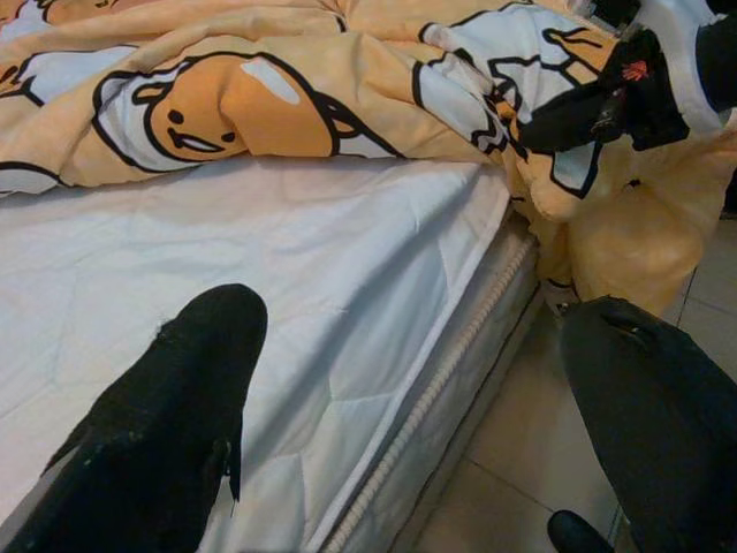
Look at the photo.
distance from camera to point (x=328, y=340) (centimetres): 28.9
